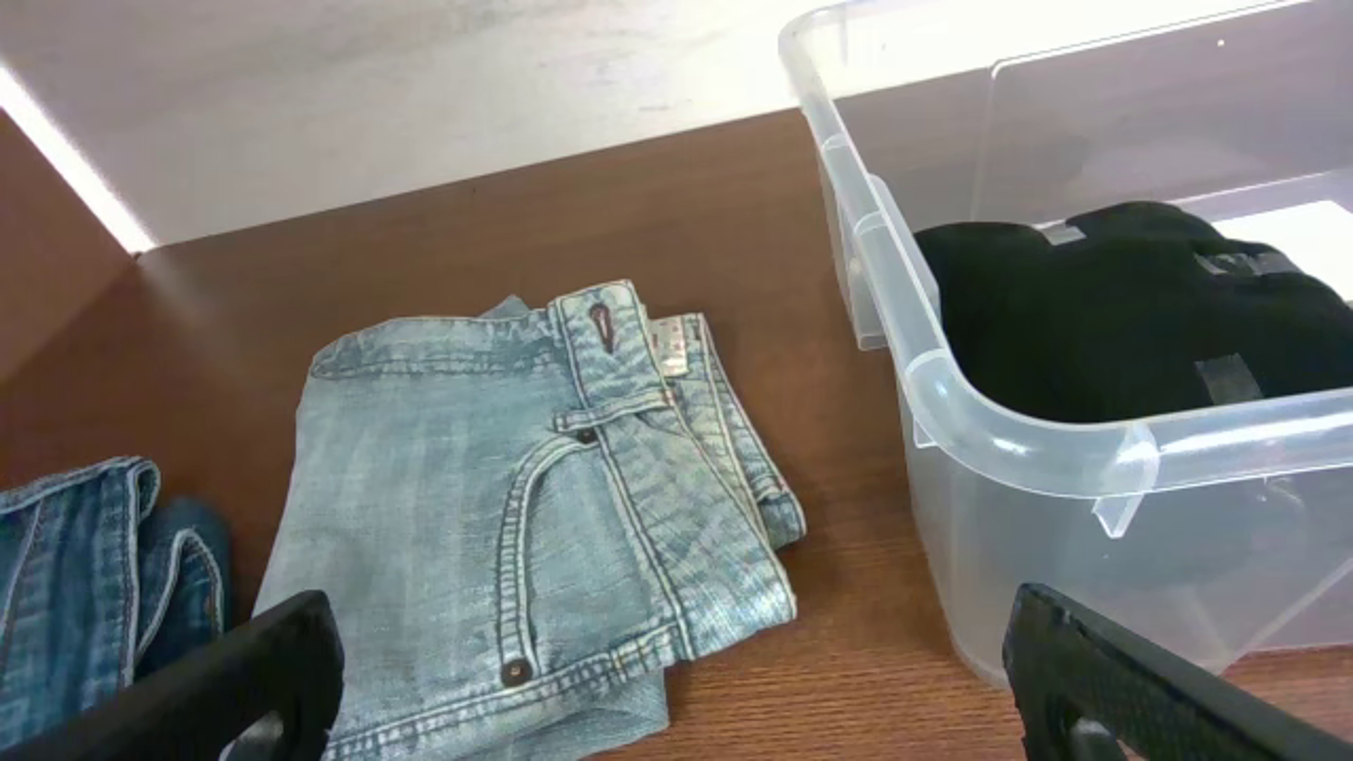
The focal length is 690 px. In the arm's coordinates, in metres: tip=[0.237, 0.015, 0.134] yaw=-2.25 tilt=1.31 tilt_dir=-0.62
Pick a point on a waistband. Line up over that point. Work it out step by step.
Waistband: at (434, 347)
Spot straight below the gripper: below the picture
Gap right in the picture ≈ -0.141 m
Gap up in the picture ≈ 0.215 m
Picture right, in the arm's axes = (cos(yaw), sin(yaw)) = (cos(-2.25), sin(-2.25)) = (-0.628, -0.778)
Picture up, in the arm's axes = (-sin(yaw), cos(yaw)) = (0.778, -0.628)
Move = gap right × picture right + gap up × picture up = -0.141 × (-0.628, -0.778) + 0.215 × (0.778, -0.628) = (0.256, -0.025) m
Target = tip + move = (0.237, 0.015) + (0.256, -0.025) = (0.493, -0.010) m
Length of the move = √(0.256² + (-0.025)²) = 0.257 m
Lined up to begin with (within 0.02 m)? 0.257 ≥ 0.02, so no
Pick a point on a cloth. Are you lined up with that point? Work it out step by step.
Cloth: at (1121, 299)
Spot straight below the gripper: below the picture
Gap right in the picture ≈ 0.140 m
Gap up in the picture ≈ 0.144 m
Picture right, in the arm's axes = (cos(yaw), sin(yaw)) = (cos(-2.25), sin(-2.25)) = (-0.628, -0.778)
Picture up, in the arm's axes = (-sin(yaw), cos(yaw)) = (0.778, -0.628)
Move = gap right × picture right + gap up × picture up = 0.140 × (-0.628, -0.778) + 0.144 × (0.778, -0.628) = (0.024, -0.199) m
Target = tip + move = (0.237, 0.015) + (0.024, -0.199) = (0.261, -0.184) m
Length of the move = √(0.024² + (-0.199)²) = 0.200 m
Lined up (within 0.02 m)? 0.200 ≥ 0.02, so no
